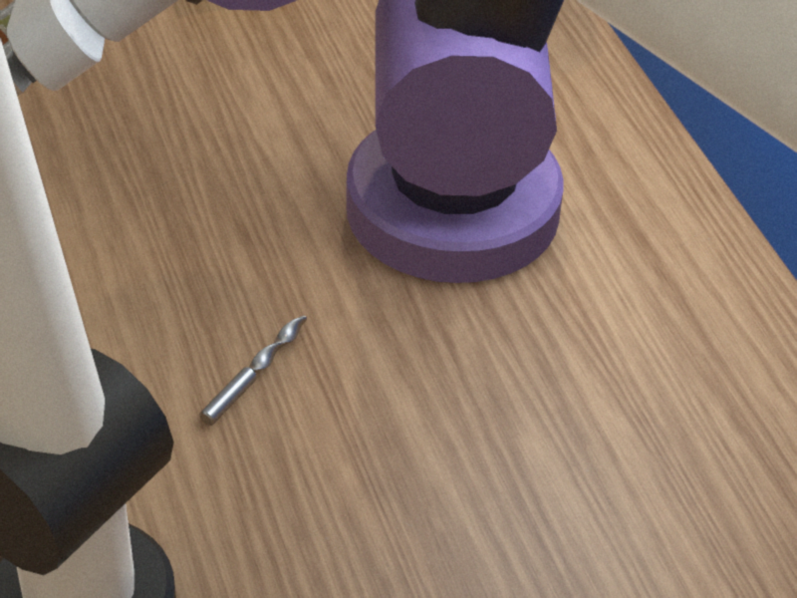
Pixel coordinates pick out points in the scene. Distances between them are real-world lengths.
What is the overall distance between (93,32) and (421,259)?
0.242m

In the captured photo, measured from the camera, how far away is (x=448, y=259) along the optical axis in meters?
1.082

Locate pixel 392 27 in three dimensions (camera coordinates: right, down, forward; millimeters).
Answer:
(-4, -163, 1045)

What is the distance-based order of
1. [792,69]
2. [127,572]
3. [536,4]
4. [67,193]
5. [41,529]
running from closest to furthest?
[792,69] < [41,529] < [127,572] < [536,4] < [67,193]

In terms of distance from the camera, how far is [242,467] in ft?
3.240

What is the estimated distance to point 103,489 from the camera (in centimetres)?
79.0

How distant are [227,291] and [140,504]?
174 mm

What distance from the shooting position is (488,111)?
1015 millimetres

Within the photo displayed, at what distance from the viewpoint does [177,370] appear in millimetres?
1040

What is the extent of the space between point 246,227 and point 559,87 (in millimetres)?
265

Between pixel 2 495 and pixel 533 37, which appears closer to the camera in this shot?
pixel 2 495

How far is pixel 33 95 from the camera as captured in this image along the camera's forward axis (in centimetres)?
122.3

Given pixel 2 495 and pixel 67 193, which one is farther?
pixel 67 193

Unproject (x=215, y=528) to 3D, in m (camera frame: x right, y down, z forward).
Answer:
(-0.100, 0.126, 0.956)

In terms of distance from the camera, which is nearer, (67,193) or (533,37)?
(533,37)

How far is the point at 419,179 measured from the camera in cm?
105.2

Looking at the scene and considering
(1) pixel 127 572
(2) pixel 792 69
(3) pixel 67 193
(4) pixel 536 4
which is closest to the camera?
(2) pixel 792 69

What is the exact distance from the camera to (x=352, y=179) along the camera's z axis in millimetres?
1117

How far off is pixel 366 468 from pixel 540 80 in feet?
0.803

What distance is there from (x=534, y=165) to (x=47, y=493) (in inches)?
15.73

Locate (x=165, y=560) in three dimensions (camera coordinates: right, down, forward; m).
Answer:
(-0.120, 0.135, 0.899)

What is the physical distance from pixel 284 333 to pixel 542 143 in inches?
7.57

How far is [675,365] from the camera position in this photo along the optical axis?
1056 millimetres
